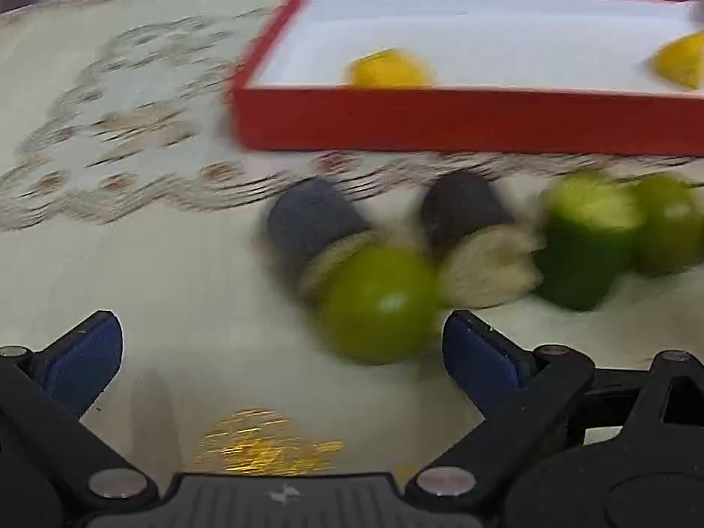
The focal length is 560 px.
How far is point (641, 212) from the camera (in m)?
0.154
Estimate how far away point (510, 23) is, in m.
0.350
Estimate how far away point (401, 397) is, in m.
0.144
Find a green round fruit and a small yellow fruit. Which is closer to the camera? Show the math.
Green round fruit: at (377, 312), depth ≈ 14.3 cm
Small yellow fruit: at (681, 63), depth ≈ 25.2 cm
Compare the depths: 14.3 < 25.2
Answer: green round fruit
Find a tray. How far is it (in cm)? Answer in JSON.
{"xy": [535, 63], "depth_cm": 30.0}
